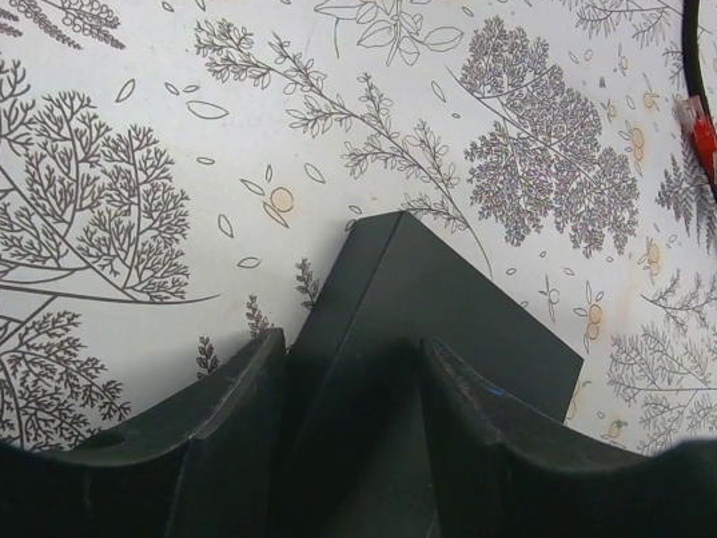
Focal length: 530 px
the spot at 343,321 z distance from camera (inches) = 5.6
estimated depth of the spot at 397,375 (inches) = 5.8
depth reading for the spot at 640,523 (inches) = 1.7
the spot at 114,195 depth (from camera) (inches) = 5.1
nearer to lens (the spot at 23,274 / the spot at 585,184) = spot at 23,274
viewer distance to the spot at 32,430 (inches) = 4.7
